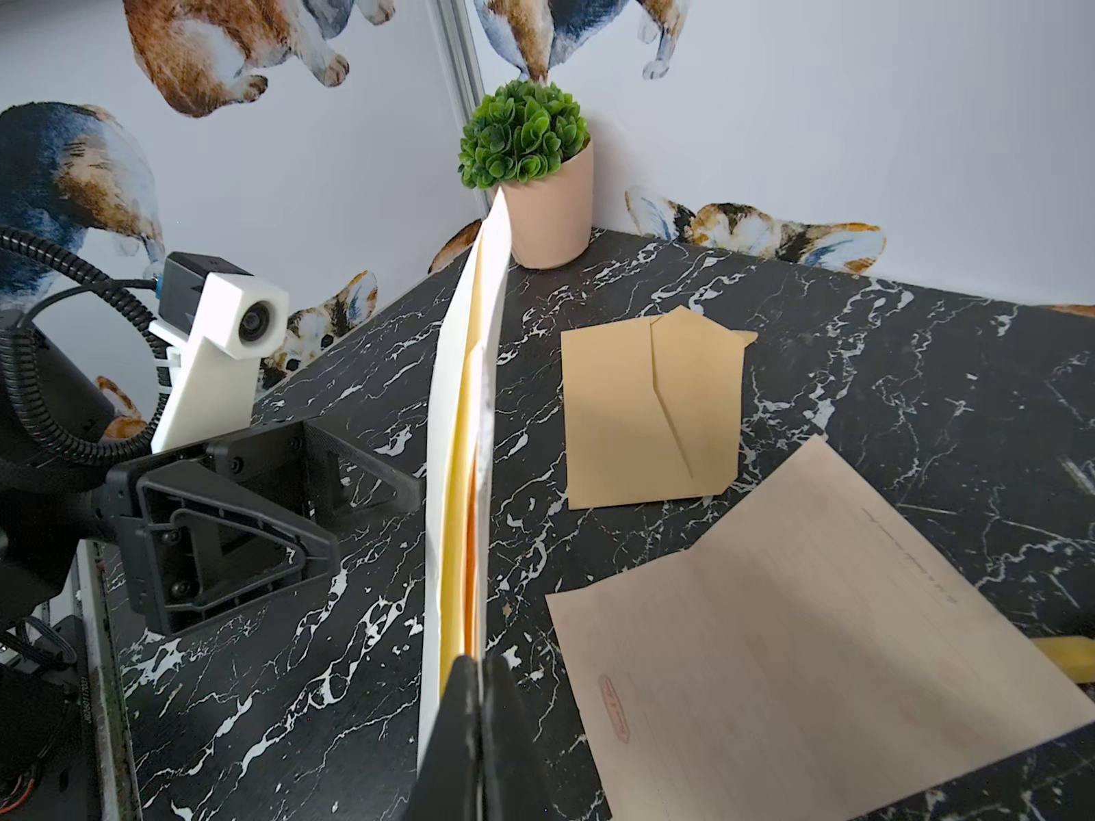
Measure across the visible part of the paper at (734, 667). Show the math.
Real span ≈ 22.7 cm
Endpoints: (585, 727), (962, 577)
Span in pixels = √((962 − 585)² + (727 − 577)²) = 406 px
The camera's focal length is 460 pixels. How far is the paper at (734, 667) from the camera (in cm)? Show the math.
Depth = focal length × real span / span in pixels = 460 × 22.7 / 406 = 25.7 cm
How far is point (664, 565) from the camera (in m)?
0.313
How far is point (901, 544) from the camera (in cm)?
27.8
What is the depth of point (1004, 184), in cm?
36.0
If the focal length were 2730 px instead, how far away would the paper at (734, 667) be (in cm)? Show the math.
Depth = focal length × real span / span in pixels = 2730 × 22.7 / 406 = 152.6 cm
